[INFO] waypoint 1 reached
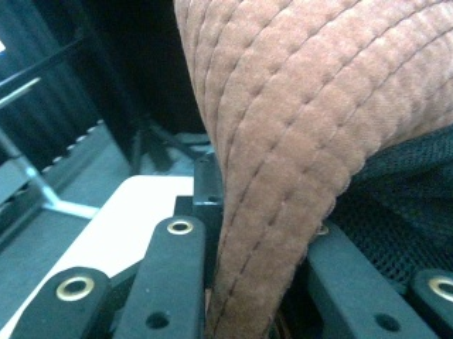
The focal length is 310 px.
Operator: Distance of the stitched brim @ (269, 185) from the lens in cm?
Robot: Roughly 6.5 cm
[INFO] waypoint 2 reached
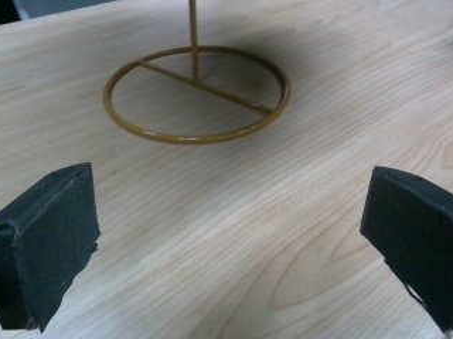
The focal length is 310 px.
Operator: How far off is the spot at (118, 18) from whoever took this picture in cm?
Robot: Roughly 40.5 cm
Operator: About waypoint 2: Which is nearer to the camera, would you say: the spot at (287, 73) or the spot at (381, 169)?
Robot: The spot at (381, 169)
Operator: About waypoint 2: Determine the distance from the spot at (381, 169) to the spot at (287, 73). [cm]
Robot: Roughly 22.1 cm
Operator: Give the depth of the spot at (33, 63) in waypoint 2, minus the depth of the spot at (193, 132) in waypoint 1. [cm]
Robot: -140.1 cm
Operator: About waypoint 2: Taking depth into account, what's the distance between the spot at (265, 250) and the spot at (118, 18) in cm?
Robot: Roughly 38.9 cm
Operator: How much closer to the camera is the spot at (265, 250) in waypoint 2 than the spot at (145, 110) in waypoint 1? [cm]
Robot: 138.6 cm
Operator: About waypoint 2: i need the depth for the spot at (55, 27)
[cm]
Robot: Roughly 38.4 cm
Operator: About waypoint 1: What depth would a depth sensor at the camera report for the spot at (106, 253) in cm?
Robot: Roughly 49.5 cm
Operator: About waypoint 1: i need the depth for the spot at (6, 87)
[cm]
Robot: Roughly 103.2 cm
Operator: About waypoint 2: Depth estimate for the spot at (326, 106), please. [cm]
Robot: Roughly 25.0 cm
